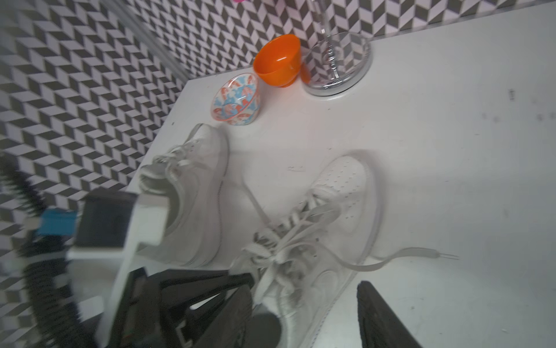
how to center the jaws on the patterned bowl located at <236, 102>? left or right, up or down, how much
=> 12.4 cm left; 3.7 cm up
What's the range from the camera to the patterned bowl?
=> 45.5 cm
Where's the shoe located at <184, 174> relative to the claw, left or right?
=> Left
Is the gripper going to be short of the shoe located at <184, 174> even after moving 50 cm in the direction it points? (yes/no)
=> No
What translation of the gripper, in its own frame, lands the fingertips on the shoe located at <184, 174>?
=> 16.6 cm left; 4.2 cm down; 21.4 cm forward
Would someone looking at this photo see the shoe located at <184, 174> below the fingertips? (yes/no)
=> No
